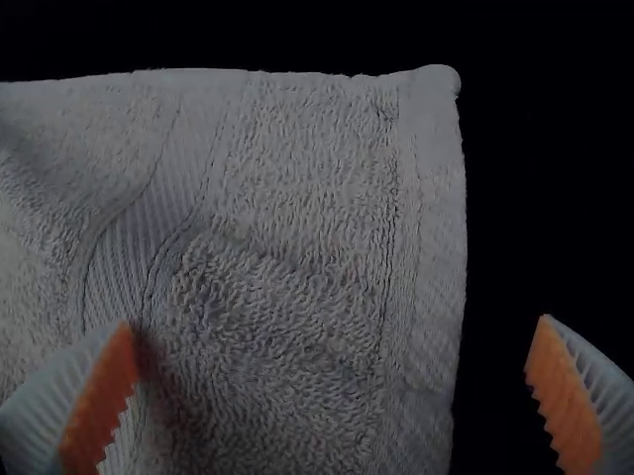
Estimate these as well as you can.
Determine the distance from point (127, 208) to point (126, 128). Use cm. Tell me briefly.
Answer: It's about 2.9 centimetres.
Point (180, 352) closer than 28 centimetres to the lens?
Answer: yes
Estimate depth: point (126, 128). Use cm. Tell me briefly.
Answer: 14.8 centimetres.
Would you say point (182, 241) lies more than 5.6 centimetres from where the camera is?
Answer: yes
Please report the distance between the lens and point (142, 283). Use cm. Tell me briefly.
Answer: Roughly 12.4 centimetres from the viewpoint.
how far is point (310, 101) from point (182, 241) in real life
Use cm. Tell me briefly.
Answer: The distance is about 5.0 centimetres.
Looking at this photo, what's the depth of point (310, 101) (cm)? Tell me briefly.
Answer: 14.2 centimetres from the camera.
